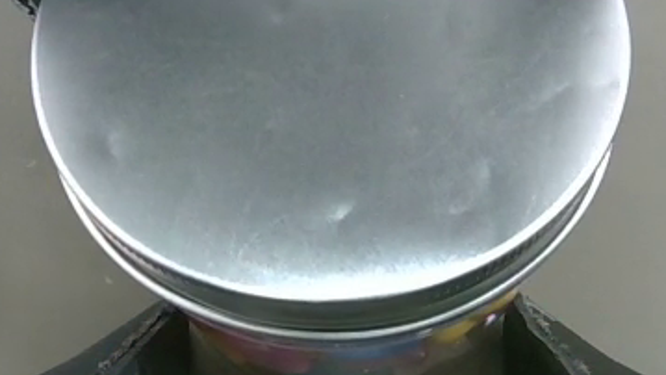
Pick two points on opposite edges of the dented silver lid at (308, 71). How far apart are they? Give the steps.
True size ≈ 7.9 cm
Edge pixels: (32, 64), (625, 81)
Apparent size = √((625 − 32)² + (81 − 64)²) = 593 px
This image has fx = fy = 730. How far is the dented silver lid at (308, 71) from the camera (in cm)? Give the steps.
Depth = focal length × true size ÷ apparent size = 730 × 7.9 ÷ 593 = 9.7 cm
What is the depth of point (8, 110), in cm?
17.4
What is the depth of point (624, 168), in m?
0.166
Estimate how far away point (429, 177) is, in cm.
9.1
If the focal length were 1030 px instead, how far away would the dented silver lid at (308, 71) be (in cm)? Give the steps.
Depth = focal length × true size ÷ apparent size = 1030 × 7.9 ÷ 593 = 13.7 cm
